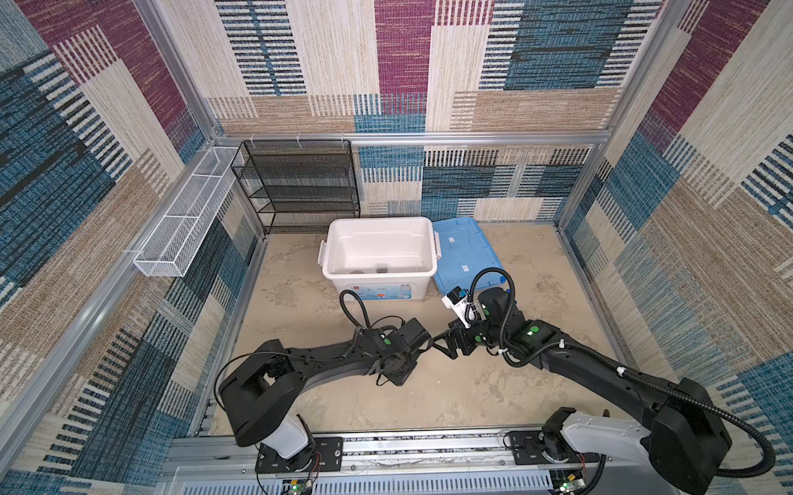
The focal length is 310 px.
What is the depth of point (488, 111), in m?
0.941
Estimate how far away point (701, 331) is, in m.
0.700
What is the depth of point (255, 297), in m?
1.046
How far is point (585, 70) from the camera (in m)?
0.854
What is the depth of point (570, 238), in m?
1.236
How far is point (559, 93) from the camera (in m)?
0.900
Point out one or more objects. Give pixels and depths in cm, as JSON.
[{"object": "white wire mesh basket", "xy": [172, 247], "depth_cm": 71.7}, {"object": "white plastic storage bin", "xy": [370, 258], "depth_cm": 112.0}, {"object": "aluminium base rail", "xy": [524, 463], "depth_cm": 72.6}, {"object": "black wire shelf rack", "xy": [291, 186], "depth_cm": 112.2}]
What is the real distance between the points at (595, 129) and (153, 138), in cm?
123.0
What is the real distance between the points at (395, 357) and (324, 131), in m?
0.720
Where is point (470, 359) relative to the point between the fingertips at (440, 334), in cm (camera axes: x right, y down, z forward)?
5.7, 3.5, -9.1
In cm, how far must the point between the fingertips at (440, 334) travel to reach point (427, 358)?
15.1
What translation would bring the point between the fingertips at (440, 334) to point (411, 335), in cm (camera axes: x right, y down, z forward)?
-7.9, -3.1, -13.4
